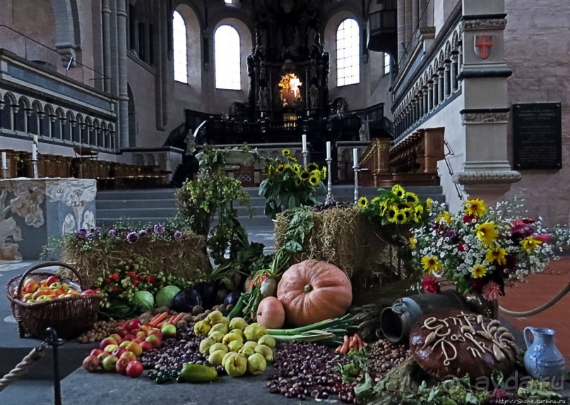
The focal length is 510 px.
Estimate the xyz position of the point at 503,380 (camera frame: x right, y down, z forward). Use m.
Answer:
(1.03, 0.84, 2.43)

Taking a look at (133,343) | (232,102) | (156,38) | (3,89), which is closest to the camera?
(133,343)

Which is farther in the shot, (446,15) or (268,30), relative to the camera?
(268,30)

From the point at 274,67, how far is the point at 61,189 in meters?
23.3

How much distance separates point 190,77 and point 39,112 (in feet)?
48.4

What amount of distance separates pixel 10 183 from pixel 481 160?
645 centimetres

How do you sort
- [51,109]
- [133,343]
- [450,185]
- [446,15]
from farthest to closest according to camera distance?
[51,109], [446,15], [450,185], [133,343]

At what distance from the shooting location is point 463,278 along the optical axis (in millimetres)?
2861

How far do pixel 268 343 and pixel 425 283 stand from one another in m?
1.02

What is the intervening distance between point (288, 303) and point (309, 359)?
2.17ft

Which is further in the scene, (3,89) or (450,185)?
(3,89)

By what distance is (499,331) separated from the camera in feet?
8.64

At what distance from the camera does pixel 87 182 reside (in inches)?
281

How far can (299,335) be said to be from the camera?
3359mm

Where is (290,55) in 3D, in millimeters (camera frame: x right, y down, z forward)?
(315, -8222, 28750)

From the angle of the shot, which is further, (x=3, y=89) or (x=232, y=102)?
(x=232, y=102)

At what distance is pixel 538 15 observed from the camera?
848 cm

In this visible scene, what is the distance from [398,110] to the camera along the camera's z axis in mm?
17406

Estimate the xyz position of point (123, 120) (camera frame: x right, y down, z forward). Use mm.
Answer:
(-6203, -3156, 19750)

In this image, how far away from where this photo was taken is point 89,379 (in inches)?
111

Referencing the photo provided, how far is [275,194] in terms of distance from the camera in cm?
478

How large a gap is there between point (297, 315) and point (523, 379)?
1.58m

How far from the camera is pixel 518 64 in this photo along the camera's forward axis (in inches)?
334
